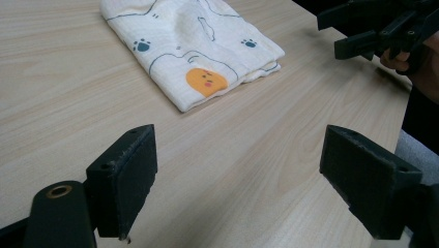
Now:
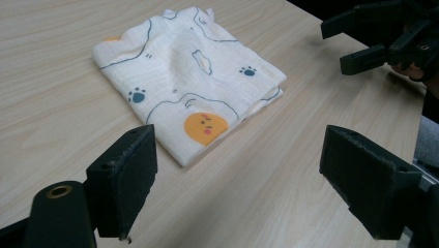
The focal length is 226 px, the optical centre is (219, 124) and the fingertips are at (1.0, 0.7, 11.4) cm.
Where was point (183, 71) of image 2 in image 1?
[188, 32]
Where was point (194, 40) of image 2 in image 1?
[200, 8]
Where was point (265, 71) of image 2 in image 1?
[265, 46]
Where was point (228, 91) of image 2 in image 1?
[229, 55]
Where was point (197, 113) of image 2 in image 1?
[199, 68]
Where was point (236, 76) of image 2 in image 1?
[238, 46]
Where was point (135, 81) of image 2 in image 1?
[140, 33]
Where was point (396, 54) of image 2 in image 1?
[385, 39]
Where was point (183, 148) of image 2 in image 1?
[184, 94]
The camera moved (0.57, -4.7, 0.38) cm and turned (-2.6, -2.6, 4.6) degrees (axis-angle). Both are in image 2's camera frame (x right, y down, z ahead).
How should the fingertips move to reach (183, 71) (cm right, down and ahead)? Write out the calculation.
In image 1: (188, 32)
Lens distortion: small
With the camera's turn undone = (188, 32) rotated by (2.6, 2.6, -4.6) degrees = (190, 23)
Disparity in y = 23 − 71 = -48 px
Pixels from centre = 23 − 124 = -101 px
Depth = (focal length × move down − pixels from centre × move ahead) / disparity = (226 × (-4.7) − (-101) × 0.38) / (-48) = (-1062.2 − (-38.38)) / (-48) = -1023.82 / (-48) = 21.3 cm
Right of the camera = (x − centre x) × depth / focal length = (183 − 219) × 21.3 / 226 = -3.4 cm
Down from the camera = (y − centre y) × depth / focal length = (71 − 124) × 21.3 / 226 = -5.0 cm
From the fingertips = (right, down, depth) − fingertips = (-3.4, -5.0, 21.3) − (1.0, 0.7, 11.4) = (-4.4, -5.7, 9.9) cm
Between the fingers? no
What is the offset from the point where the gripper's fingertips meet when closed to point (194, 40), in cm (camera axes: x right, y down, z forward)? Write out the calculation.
In image 1: (200, 8)
Lens distortion: small
With the camera's turn undone = (200, 8) rotated by (2.6, 2.6, -4.6) degrees = (200, -3)
Disparity in y = -3 − 40 = -43 px
Pixels from centre = -3 − 124 = -127 px
Depth = (focal length × move down − pixels from centre × move ahead) / disparity = (226 × (-4.7) − (-127) × 0.38) / (-43) = (-1062.2 − (-48.26)) / (-43) = -1013.94 / (-43) = 23.6 cm
Right of the camera = (x − centre x) × depth / focal length = (194 − 219) × 23.6 / 226 = -2.6 cm
Down from the camera = (y − centre y) × depth / focal length = (40 − 124) × 23.6 / 226 = -8.8 cm
From the fingertips = (right, down, depth) − fingertips = (-2.6, -8.8, 23.6) − (1.0, 0.7, 11.4) = (-3.6, -9.5, 12.2) cm
Between the fingers? no
